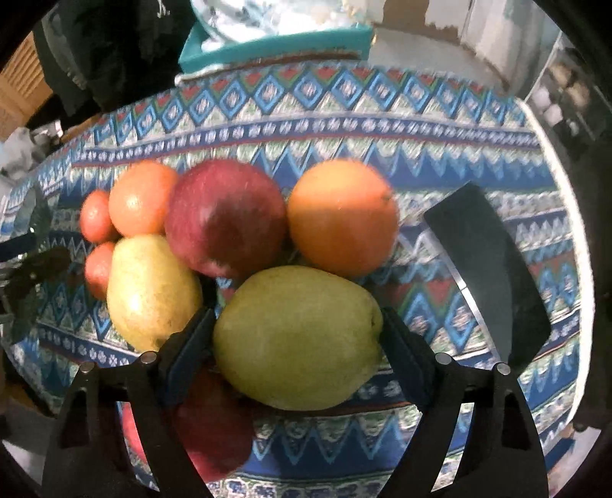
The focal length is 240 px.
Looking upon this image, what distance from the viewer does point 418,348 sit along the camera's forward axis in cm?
7.5

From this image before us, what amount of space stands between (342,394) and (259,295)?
2.37 inches

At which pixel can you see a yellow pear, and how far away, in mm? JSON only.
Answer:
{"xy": [151, 291], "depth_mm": 105}

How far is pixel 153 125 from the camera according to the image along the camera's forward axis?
0.655 ft

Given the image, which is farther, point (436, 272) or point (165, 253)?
point (436, 272)

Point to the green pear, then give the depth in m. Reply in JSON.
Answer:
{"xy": [298, 337], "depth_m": 0.089}

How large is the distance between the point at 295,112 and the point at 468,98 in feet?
0.643

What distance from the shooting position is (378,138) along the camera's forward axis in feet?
0.585

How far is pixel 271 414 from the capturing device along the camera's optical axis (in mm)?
122

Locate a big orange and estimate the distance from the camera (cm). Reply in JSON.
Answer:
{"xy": [342, 218], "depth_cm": 10.8}

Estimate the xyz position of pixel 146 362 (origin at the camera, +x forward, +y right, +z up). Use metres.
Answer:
(0.065, -0.053, -0.041)

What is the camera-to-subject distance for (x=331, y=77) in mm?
184

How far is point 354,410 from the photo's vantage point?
0.394 feet

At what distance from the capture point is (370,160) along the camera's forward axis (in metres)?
0.176

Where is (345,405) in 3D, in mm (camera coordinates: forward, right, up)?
(122, 31, -99)

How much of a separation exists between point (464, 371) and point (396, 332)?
35 millimetres

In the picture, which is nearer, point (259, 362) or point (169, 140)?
point (259, 362)

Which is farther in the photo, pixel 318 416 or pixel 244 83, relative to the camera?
pixel 244 83

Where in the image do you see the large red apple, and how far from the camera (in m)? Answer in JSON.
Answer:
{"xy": [226, 218], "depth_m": 0.105}

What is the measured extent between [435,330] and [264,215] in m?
0.134

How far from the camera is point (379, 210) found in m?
0.108
